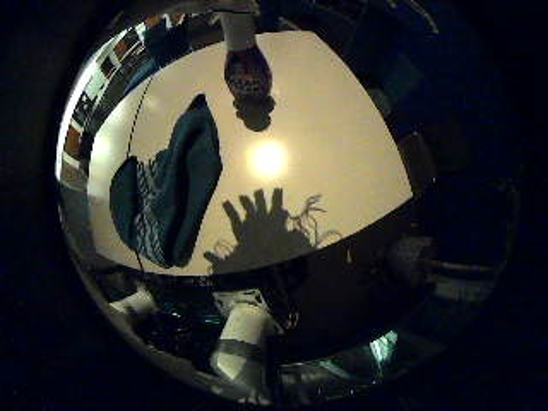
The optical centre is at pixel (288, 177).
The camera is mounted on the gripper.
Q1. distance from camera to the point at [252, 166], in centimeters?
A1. 25.8

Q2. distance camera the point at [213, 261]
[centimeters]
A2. 20.6

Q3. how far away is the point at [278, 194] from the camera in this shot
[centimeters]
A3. 25.0

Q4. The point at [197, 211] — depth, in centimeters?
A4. 21.1

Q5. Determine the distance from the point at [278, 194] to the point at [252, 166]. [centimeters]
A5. 7.7

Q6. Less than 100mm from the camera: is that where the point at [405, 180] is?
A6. nope

